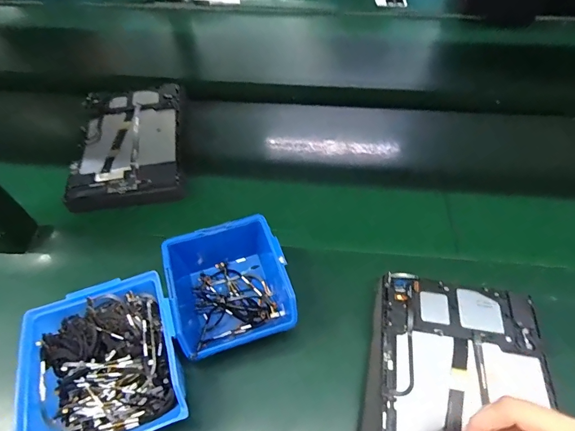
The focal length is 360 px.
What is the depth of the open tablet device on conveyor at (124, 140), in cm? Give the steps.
Endpoints: (124, 92), (124, 206)
Real span ≈ 17.9 cm
Apparent span = 206 - 92 = 114 px
Depth = focal length · real span / apparent span = 360 · 17.9 / 114 = 56.5 cm
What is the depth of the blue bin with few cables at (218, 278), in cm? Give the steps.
Endpoints: (170, 303), (286, 271)
Real span ≈ 13.5 cm
Apparent span = √((286 - 170)² + (303 - 271)²) = 120 px
Depth = focal length · real span / apparent span = 360 · 13.5 / 120 = 40.5 cm
